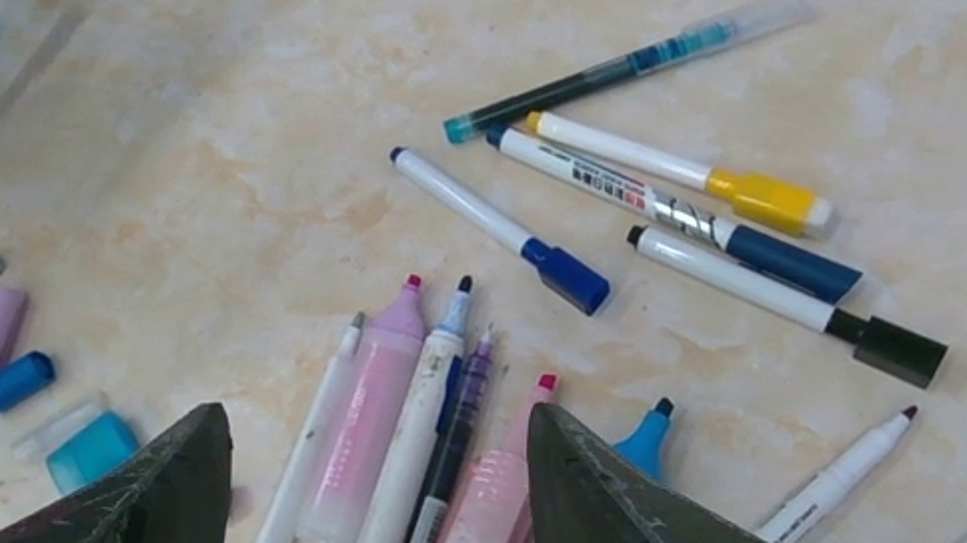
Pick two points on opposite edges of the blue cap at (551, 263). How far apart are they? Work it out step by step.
Physical size ≈ 3.5 cm
Endpoints: (524, 244), (602, 301)
Size in the image = √((602 - 524)² + (301 - 244)²) = 97 px
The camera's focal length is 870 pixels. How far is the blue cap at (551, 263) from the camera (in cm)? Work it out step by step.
Distance = focal length · physical size / size in the image = 870 · 3.5 / 97 = 31.4 cm
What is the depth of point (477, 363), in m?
0.30
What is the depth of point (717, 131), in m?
0.32
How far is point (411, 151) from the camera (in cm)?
34.4
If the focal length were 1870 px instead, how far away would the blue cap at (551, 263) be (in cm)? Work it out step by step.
Distance = focal length · physical size / size in the image = 1870 · 3.5 / 97 = 67.5 cm
